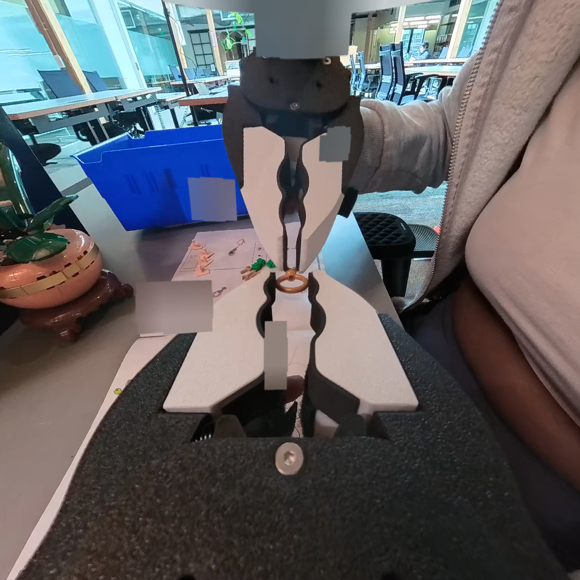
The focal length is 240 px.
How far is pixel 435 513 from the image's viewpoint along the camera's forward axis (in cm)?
4.2

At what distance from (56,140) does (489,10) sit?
21.865 feet

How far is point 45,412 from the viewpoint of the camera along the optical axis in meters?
0.171

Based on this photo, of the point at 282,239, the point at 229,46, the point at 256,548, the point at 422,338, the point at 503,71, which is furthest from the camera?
the point at 229,46

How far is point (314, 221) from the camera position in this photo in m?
0.146

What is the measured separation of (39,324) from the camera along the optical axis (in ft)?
0.680

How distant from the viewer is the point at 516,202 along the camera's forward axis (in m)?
0.181

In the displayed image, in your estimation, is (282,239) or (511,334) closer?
(282,239)

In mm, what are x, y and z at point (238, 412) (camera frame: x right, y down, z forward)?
(-15, 34, 68)

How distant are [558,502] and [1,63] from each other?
5594 mm

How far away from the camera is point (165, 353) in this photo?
79 mm

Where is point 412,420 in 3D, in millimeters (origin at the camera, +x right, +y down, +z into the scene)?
(30, 32, 60)

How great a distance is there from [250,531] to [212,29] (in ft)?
23.236

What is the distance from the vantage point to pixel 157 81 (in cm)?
487.3

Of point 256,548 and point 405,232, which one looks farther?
point 405,232

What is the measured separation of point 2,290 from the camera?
0.586 feet

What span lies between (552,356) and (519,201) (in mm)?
111

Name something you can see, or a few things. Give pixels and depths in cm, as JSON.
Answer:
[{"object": "blue bin", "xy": [150, 175], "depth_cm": 30.6}]
